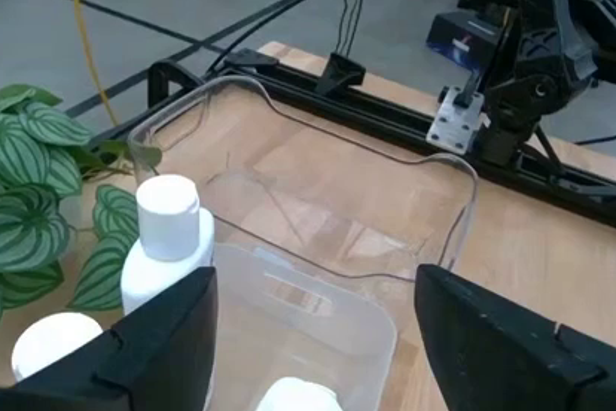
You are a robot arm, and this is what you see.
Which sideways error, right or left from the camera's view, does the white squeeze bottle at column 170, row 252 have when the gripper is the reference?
left

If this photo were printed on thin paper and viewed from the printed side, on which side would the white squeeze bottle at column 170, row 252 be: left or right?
left

